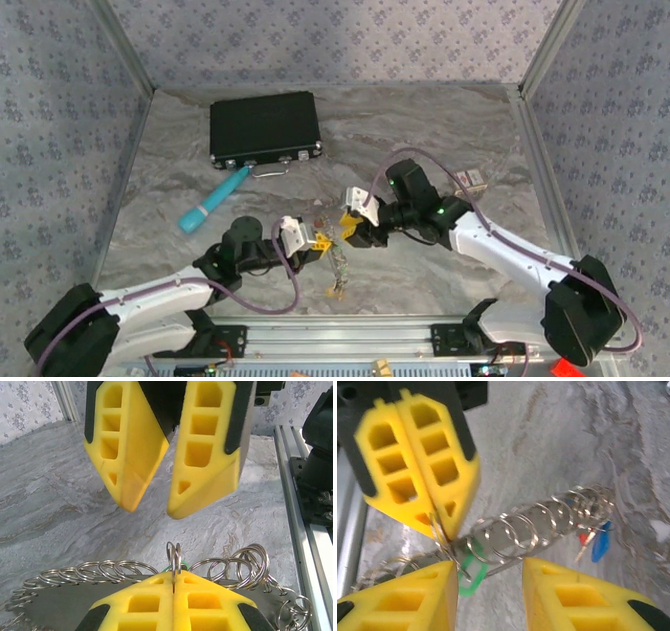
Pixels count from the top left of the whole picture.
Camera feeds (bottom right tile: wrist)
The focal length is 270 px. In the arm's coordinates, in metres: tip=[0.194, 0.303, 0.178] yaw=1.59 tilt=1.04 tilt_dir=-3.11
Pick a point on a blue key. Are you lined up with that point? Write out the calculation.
Blue key: pixel (600, 543)
Spot straight below the gripper: (498, 619)
Error right in the picture ≈ 0.096 m
Error up in the picture ≈ 0.059 m
Picture right, in the arm's axes = (cos(yaw), sin(yaw)) = (cos(1.59), sin(1.59)) = (-0.019, 1.000)
Picture up, in the arm's axes = (-sin(yaw), cos(yaw)) = (-1.000, -0.019)
Move = error right × picture right + error up × picture up = 0.096 × (-0.019, 1.000) + 0.059 × (-1.000, -0.019) = (-0.061, 0.095) m
Target = tip + move = (0.194, 0.303) + (-0.061, 0.095) = (0.133, 0.398) m
Length of the move = √((-0.061)² + 0.095²) = 0.113 m
Lined up (within 0.02 m)? 0.113 ≥ 0.02, so no
